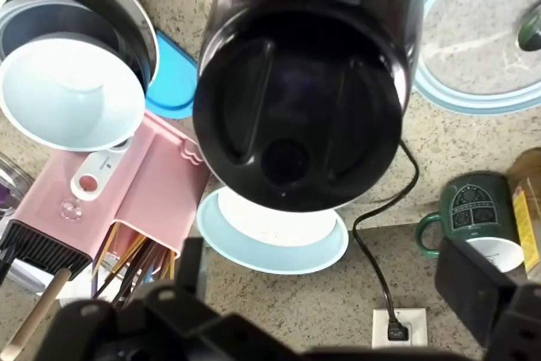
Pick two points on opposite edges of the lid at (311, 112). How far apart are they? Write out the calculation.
True span: about 11.3 cm
Endpoints: (195, 102), (401, 120)
Apparent span = sqrt((401 - 195)^2 + (120 - 102)^2) = 207 px
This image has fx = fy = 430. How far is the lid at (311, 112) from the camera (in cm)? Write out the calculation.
Distance from the camera = focal length * true span / apparent span = 430 * 11.3 / 207 = 23.5 cm
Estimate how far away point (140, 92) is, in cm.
47.3
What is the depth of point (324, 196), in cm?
24.2
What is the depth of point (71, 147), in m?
0.51
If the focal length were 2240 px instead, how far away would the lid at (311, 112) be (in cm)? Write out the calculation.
Distance from the camera = focal length * true span / apparent span = 2240 * 11.3 / 207 = 122.3 cm
